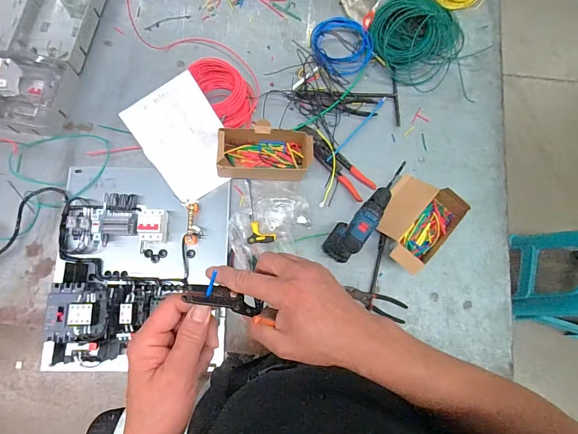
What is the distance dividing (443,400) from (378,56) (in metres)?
0.932

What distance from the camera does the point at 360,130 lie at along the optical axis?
959 mm

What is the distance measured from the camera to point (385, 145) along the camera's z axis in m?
0.964

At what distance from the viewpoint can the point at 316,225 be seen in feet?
2.943

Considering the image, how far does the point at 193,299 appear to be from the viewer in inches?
11.97

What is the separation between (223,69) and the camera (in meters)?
0.920

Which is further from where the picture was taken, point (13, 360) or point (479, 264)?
point (13, 360)

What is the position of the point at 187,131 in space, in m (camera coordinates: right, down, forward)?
(-0.269, -0.225, 0.883)

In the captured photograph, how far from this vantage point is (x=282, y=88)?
978 mm

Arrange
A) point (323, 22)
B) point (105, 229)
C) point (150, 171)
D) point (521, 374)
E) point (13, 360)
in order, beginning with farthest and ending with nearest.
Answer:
1. point (521, 374)
2. point (13, 360)
3. point (323, 22)
4. point (150, 171)
5. point (105, 229)

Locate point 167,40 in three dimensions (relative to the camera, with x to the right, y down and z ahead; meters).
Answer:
(-0.359, -0.517, 0.984)

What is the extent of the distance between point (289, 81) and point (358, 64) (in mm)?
203

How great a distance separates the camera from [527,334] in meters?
1.527

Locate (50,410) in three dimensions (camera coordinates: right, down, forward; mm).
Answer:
(-947, 769, 1292)

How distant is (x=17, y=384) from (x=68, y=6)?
136.0 centimetres

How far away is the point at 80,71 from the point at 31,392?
47.42 inches

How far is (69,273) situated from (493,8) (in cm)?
141.8

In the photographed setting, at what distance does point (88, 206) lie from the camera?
32.55 inches

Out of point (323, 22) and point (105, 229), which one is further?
point (323, 22)

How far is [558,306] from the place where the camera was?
1455 millimetres

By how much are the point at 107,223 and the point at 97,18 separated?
63.9 cm

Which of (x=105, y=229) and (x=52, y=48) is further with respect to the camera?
(x=52, y=48)

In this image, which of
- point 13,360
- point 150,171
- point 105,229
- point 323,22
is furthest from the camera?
point 13,360
